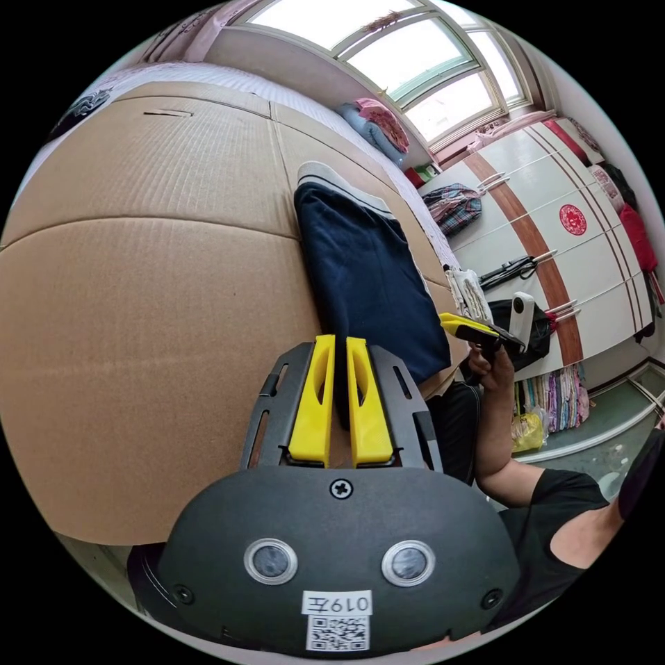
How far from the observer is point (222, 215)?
9.13 inches

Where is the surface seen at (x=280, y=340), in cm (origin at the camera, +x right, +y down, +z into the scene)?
(-6.4, 1.0, 23.4)

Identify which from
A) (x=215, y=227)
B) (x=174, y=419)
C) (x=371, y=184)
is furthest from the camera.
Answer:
(x=371, y=184)

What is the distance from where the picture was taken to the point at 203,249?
0.662 feet

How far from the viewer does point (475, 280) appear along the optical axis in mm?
1096

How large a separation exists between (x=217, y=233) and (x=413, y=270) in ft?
1.491

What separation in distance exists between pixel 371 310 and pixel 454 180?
3.299m

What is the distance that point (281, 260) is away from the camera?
27.3cm

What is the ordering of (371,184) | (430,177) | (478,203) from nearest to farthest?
(371,184)
(478,203)
(430,177)

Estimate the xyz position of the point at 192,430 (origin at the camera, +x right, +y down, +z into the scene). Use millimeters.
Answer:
(-132, 91, 141)

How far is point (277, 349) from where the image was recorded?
0.228m

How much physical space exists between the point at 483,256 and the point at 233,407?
2975mm

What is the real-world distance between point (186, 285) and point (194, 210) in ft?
0.419

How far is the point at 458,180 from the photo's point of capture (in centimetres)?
199.3

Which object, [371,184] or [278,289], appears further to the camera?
[371,184]

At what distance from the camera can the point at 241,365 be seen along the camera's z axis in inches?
7.67

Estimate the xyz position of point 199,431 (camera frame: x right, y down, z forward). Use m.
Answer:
(-0.126, 0.092, 0.146)

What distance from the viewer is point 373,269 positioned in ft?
1.191

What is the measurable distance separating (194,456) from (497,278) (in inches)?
113.69

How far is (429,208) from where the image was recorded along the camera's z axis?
2.215 meters

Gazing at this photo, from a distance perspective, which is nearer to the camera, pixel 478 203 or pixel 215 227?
pixel 215 227

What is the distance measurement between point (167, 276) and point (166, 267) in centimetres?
1.3

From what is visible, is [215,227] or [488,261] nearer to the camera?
[215,227]
